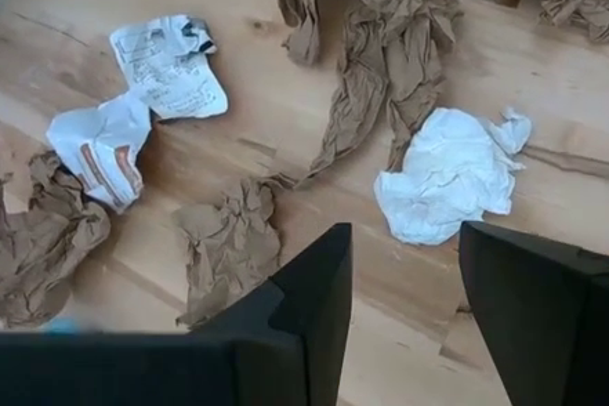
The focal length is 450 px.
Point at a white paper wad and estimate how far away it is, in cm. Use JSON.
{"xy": [95, 136], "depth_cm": 28.1}
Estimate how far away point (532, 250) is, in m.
0.078
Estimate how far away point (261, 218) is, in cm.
25.1
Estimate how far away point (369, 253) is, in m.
0.238
